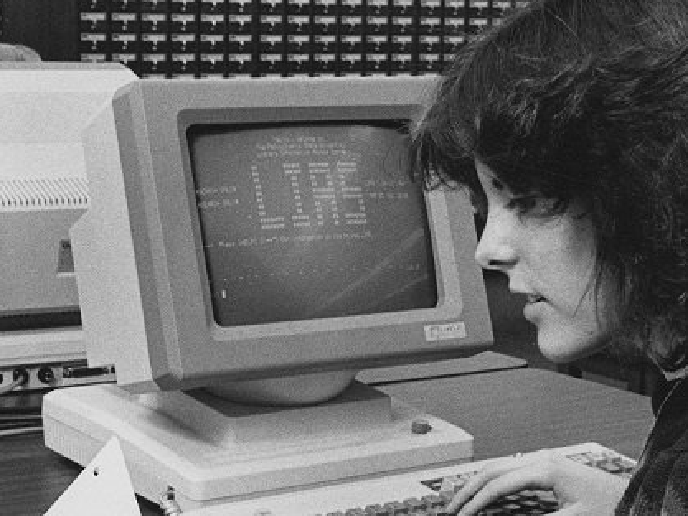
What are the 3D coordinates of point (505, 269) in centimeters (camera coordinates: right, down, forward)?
(12, 1, 109)

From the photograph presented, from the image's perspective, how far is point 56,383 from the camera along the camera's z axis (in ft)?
6.83

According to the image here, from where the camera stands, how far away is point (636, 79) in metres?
0.99

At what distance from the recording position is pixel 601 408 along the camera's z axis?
2.00 m

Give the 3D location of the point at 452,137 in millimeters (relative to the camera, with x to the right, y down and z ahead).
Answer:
(78, -86, 1089)

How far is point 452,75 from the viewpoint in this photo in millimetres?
1097

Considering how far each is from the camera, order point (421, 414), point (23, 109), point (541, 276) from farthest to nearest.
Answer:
1. point (23, 109)
2. point (421, 414)
3. point (541, 276)

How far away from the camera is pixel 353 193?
1.63 metres

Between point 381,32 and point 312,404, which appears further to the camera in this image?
point 381,32

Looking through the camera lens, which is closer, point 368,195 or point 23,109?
point 368,195

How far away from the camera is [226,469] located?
1.46m

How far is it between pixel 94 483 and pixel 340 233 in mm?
476

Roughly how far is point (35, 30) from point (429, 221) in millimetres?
5562

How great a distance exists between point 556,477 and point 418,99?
1.50 feet

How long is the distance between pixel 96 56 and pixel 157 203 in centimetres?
544

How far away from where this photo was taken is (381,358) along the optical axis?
159 centimetres

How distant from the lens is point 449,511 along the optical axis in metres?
1.40

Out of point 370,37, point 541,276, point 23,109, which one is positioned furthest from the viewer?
point 370,37

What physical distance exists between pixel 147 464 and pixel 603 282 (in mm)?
632

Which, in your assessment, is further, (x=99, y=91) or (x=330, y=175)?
(x=99, y=91)

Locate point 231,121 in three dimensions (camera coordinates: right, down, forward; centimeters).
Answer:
(-12, -14, 155)

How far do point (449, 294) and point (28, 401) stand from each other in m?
0.64

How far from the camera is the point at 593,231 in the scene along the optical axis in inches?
40.9
